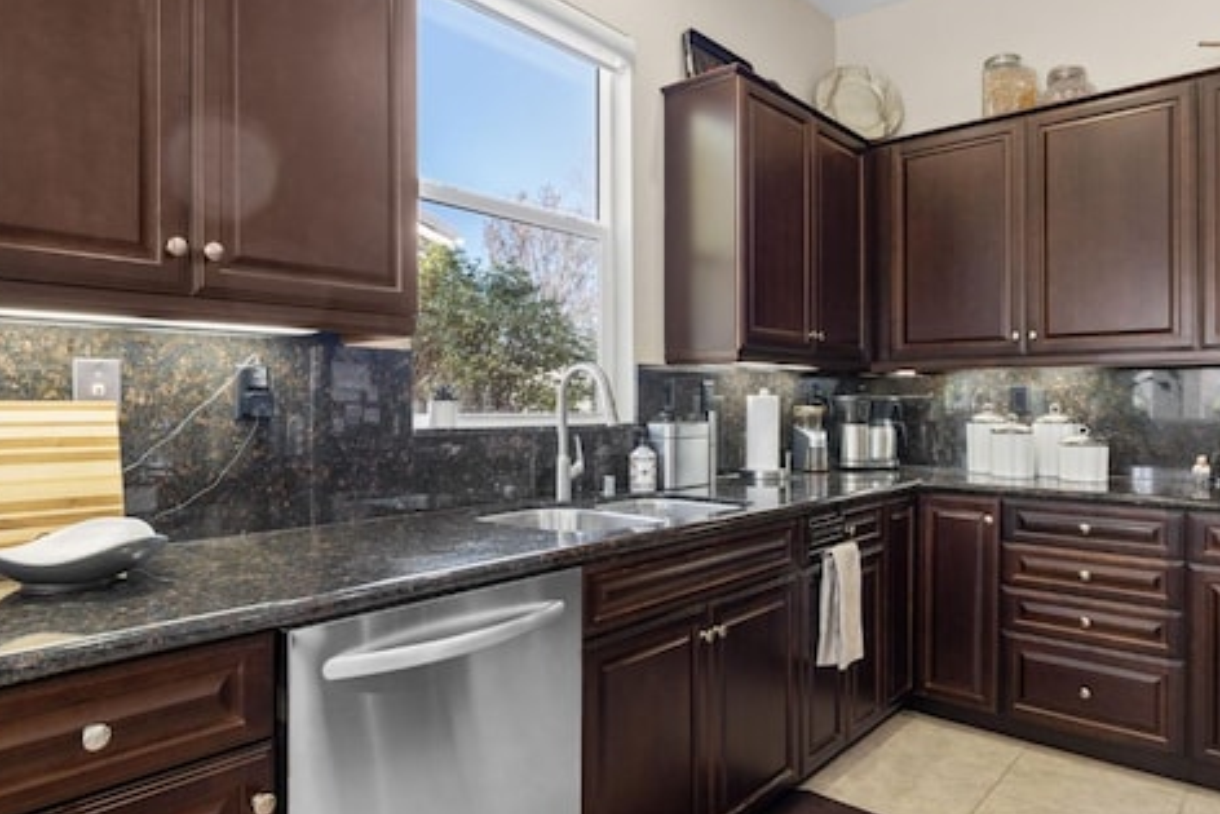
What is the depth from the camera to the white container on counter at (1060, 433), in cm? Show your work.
Opposite edges: (1056, 403), (1056, 480)
Actual span across the view ≈ 31.7 cm
Span in pixels = 480 − 403 = 77 px
Focal length ≈ 800 px
Depth = focal length × actual span / span in pixels = 800 × 31.7 / 77 = 329.4 cm
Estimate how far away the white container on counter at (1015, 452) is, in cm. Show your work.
Opposite edges: (1012, 424), (1012, 480)
Actual span across the view ≈ 22.9 cm
Span in pixels = 480 − 424 = 56 px
Depth = focal length × actual span / span in pixels = 800 × 22.9 / 56 = 327.1 cm
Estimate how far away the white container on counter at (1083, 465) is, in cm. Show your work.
Opposite edges: (1083, 434), (1084, 487)
Actual span across the view ≈ 20.7 cm
Span in pixels = √((1084 − 1083)² + (487 − 434)²) = 53 px
Depth = focal length × actual span / span in pixels = 800 × 20.7 / 53 = 312.5 cm
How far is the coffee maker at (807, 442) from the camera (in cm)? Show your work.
Opposite edges: (809, 403), (809, 472)
Actual span across the view ≈ 31.1 cm
Span in pixels = 472 − 403 = 69 px
Depth = focal length × actual span / span in pixels = 800 × 31.1 / 69 = 360.6 cm
